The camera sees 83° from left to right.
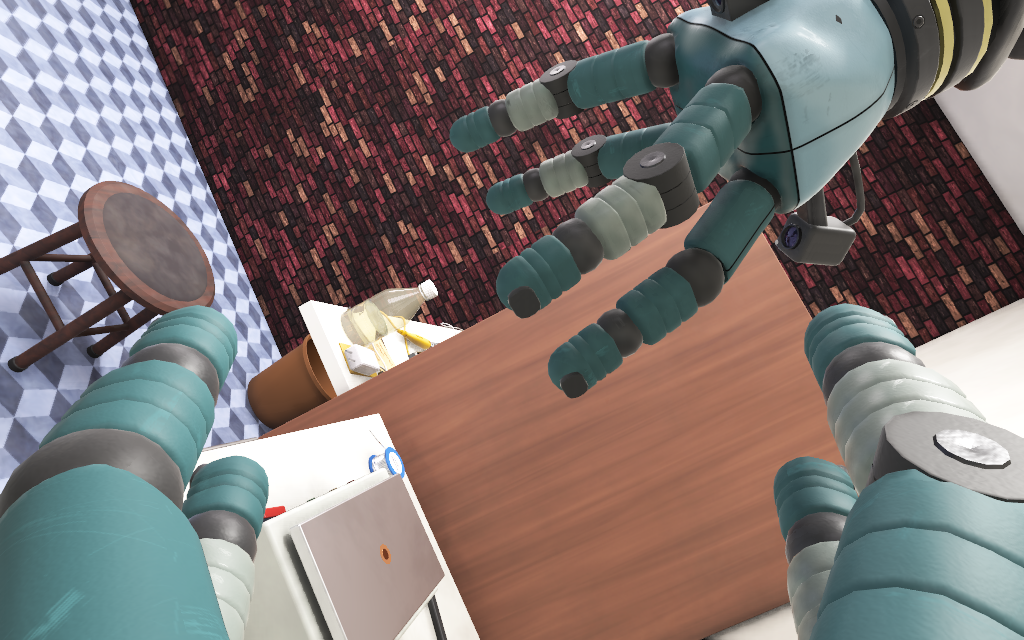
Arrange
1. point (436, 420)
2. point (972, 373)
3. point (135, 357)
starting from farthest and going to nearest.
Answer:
1. point (972, 373)
2. point (436, 420)
3. point (135, 357)

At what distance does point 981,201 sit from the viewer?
1.882 meters

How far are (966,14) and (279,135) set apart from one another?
2.517m

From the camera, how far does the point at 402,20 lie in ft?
7.515

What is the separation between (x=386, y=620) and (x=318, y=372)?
5.876 feet

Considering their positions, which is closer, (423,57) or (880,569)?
(880,569)

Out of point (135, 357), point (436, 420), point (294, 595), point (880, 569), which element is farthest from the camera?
point (436, 420)

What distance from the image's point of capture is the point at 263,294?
2311mm

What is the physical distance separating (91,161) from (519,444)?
1762mm

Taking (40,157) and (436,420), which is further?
(40,157)

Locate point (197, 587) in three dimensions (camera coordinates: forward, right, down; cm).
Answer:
(5.5, -3.0, 2.6)

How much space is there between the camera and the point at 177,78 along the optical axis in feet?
8.054

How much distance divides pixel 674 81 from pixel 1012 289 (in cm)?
224.1

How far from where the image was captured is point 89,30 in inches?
83.85

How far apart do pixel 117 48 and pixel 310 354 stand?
4.732ft

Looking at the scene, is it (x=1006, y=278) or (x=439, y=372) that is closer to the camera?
(x=439, y=372)

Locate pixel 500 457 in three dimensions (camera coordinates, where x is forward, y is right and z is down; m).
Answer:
(0.853, -0.017, 0.204)

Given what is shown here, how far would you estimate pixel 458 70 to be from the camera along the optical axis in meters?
2.234

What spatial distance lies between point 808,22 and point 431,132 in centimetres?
219.0

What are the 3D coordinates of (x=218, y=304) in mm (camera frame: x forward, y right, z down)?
(2055, -1048, -55)

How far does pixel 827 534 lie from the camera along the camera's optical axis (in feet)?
0.355

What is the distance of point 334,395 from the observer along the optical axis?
2110mm

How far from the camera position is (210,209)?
2316 mm
